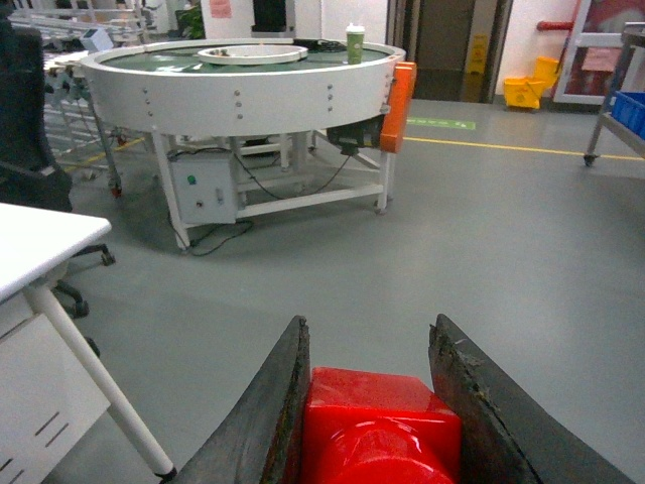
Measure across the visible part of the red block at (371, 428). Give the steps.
Physical span: about 3.1 cm
Edges: (303, 425), (460, 433)
Apparent span = sqrt((460 - 303)^2 + (433 - 425)^2) = 157 px
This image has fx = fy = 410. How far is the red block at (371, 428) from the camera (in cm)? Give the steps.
Distance from the camera = focal length * physical span / apparent span = 410 * 3.1 / 157 = 8.1 cm
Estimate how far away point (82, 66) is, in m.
1.79
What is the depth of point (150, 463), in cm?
98.1
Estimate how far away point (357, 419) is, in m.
0.07
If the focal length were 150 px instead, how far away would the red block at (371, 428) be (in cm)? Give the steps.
Distance from the camera = focal length * physical span / apparent span = 150 * 3.1 / 157 = 3.0 cm
